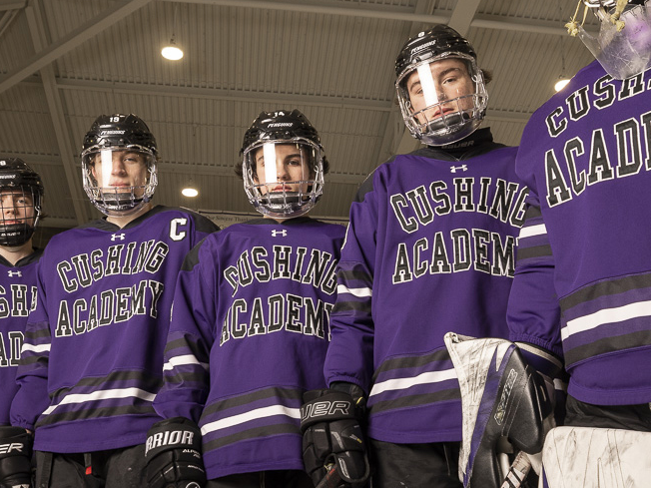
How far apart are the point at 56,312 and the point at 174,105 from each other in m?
6.84

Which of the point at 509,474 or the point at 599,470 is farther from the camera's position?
the point at 509,474

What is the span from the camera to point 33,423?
3018mm

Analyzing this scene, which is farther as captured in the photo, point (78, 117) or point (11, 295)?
point (78, 117)

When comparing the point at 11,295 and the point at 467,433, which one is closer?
the point at 467,433

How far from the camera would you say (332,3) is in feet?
26.4

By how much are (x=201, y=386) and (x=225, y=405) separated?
0.44 ft

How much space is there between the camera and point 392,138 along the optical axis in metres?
9.81

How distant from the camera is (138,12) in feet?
27.8

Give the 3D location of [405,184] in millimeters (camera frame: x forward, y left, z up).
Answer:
(2375, -205, 154)

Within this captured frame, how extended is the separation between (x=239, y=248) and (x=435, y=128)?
72 cm

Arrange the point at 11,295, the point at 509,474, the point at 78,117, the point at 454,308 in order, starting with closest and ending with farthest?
the point at 509,474
the point at 454,308
the point at 11,295
the point at 78,117

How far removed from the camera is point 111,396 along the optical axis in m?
2.78

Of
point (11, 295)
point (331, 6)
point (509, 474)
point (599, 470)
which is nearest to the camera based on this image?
point (599, 470)

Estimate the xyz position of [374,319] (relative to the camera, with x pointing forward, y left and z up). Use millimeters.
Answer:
(2311, -122, -186)

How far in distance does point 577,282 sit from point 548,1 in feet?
23.9

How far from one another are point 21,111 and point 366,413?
8.43 meters

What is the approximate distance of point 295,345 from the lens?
8.46 ft

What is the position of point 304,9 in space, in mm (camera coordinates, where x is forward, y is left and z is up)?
(8056, 185, 2038)

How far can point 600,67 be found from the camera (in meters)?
1.47

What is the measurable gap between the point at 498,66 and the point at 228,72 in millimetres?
2625

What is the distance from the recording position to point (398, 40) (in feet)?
28.4

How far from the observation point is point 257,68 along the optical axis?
9002 millimetres
